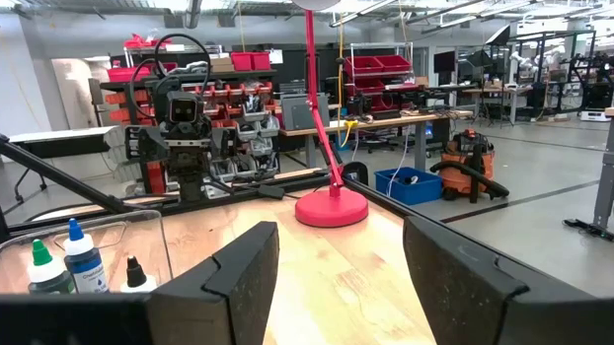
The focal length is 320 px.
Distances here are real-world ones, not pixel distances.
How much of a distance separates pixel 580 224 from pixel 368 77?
2313 mm

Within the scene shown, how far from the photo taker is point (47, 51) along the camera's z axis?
4540 mm

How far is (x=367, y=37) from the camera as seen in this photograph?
16.453 ft

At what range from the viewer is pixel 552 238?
2049 millimetres

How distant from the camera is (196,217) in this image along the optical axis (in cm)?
68.4

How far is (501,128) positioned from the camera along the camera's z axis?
203.10 inches

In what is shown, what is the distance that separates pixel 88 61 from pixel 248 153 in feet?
12.34

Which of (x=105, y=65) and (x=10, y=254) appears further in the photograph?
(x=105, y=65)

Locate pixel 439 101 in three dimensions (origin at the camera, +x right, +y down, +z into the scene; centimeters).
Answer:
(170.1, -91.7, 403.7)

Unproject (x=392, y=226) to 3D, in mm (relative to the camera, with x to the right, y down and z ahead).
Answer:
(157, 99, 582)

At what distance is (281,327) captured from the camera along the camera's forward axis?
1.185 feet

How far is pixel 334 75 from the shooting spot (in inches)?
145.85

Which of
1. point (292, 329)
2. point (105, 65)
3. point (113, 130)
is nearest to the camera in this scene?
point (292, 329)

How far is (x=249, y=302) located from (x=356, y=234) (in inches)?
20.08

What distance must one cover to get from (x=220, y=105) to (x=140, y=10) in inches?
140.22

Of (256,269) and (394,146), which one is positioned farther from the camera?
(394,146)

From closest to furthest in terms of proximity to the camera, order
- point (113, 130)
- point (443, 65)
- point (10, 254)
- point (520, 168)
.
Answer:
point (10, 254), point (113, 130), point (520, 168), point (443, 65)

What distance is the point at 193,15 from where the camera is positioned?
4.65 metres

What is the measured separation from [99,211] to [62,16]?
17.767 ft

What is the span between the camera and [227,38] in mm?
4865

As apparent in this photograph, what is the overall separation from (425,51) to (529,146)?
2.03m

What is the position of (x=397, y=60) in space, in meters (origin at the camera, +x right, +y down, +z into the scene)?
(1.037, -1.286, 3.627)
